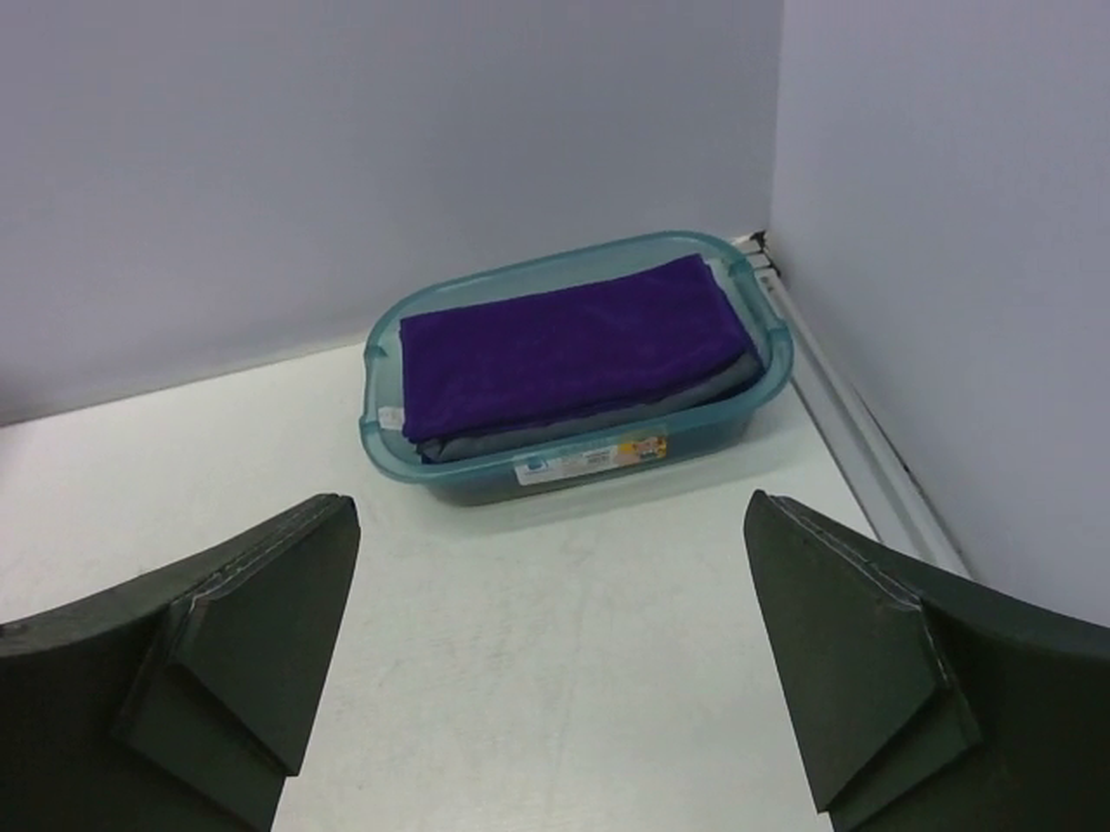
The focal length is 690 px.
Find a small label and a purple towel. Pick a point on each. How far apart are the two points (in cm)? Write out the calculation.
Small label: at (590, 460), depth ≈ 54.9 cm
Purple towel: at (564, 342), depth ≈ 60.1 cm
Difference across the image ≈ 10.2 cm
Depth difference = 60.1 − 54.9 = 5.2 cm
Distance = √(difference across the image² + depth difference²) = √(10.2² + 5.2²) = 11.4 cm
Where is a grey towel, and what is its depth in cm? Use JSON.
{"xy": [455, 446], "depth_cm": 55.6}
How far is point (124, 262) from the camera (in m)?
0.714
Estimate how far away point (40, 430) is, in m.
0.776
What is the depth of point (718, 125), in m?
0.682
